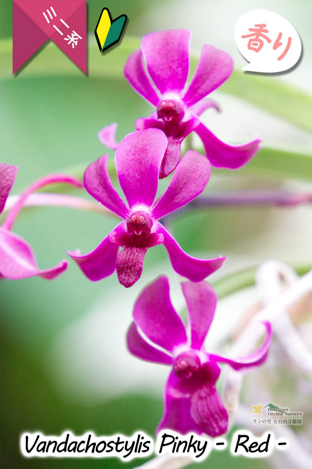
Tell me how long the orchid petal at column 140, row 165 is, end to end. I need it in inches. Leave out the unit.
0.5
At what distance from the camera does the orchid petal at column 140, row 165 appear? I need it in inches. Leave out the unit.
4.9
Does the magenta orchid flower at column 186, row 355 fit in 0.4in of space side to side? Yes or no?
no
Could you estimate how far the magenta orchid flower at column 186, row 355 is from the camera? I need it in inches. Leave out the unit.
5.4
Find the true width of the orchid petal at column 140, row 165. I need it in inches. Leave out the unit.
0.3
